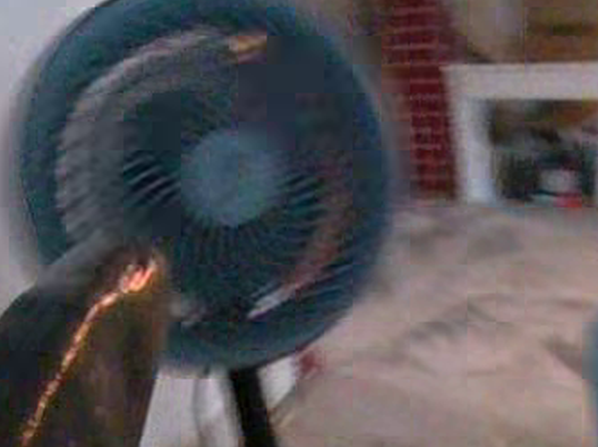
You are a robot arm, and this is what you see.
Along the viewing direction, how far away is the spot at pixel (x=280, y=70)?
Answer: About 52 centimetres from the camera.
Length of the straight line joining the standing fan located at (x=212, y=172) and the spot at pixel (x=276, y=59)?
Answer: Straight line: 10 centimetres.
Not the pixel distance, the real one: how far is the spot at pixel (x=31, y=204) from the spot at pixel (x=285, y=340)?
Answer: Roughly 19 centimetres.
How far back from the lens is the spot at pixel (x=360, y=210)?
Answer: Its depth is about 53 centimetres.
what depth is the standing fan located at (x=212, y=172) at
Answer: Roughly 49 centimetres.
